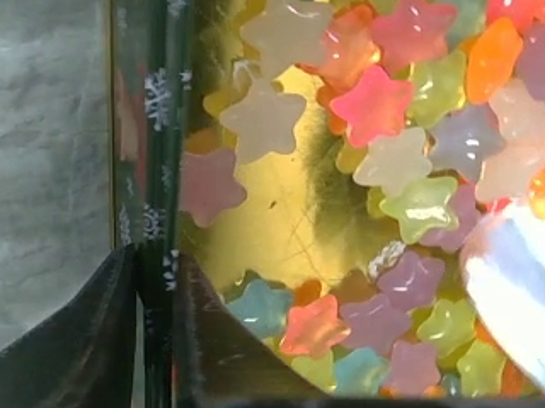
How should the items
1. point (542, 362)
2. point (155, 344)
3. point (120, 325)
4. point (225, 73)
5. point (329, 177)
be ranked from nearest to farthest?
point (120, 325), point (155, 344), point (225, 73), point (329, 177), point (542, 362)

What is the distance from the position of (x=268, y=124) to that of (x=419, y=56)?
4.1 cm

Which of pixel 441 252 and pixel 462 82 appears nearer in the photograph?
pixel 462 82

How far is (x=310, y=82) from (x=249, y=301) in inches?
2.33

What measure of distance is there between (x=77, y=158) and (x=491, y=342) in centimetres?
13.7

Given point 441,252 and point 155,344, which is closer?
point 155,344

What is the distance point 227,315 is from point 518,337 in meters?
0.119

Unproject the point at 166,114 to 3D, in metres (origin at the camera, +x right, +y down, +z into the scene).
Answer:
(-0.018, -0.015, 0.111)

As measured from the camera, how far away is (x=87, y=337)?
0.091 m

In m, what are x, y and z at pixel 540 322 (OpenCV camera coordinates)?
(0.072, 0.032, 0.192)

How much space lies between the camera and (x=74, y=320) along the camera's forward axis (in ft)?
0.324

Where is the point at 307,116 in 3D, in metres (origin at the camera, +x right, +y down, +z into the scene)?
(0.008, -0.021, 0.160)

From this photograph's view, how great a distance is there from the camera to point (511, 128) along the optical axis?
0.186 m

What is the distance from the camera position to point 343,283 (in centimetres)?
18.4

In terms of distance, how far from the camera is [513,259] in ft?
0.648

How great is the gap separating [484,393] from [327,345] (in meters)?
0.063

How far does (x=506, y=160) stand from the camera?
18.9 cm

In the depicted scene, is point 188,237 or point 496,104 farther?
point 496,104

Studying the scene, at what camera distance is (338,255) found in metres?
0.180

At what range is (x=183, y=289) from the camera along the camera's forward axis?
115 millimetres

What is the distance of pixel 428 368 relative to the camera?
8.19 inches

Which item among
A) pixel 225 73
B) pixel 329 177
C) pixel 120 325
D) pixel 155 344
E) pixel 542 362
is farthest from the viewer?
pixel 542 362

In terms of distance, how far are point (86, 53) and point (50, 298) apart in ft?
0.215
